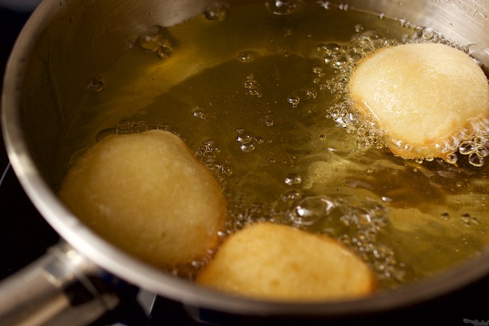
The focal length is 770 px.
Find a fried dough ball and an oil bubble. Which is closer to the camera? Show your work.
Fried dough ball: at (286, 266), depth ≈ 32.1 cm
Oil bubble: at (311, 210), depth ≈ 38.1 cm
Comparison: 32.1 < 38.1
Answer: fried dough ball
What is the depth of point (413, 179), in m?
0.399
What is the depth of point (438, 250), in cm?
37.2
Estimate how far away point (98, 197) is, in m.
0.349
